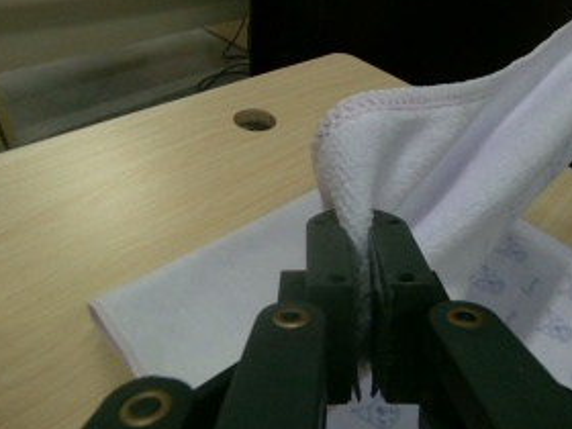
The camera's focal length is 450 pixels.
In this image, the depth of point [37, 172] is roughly 41.5 cm.
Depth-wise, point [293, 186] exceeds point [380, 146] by 30.9 cm.
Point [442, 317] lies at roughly 6.9 cm from the camera.
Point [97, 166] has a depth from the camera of 42.7 cm.
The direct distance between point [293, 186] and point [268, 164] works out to 4.2 cm.
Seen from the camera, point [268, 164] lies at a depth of 45.8 cm.
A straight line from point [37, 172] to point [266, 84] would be 29.3 cm long.
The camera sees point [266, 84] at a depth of 58.3 cm.
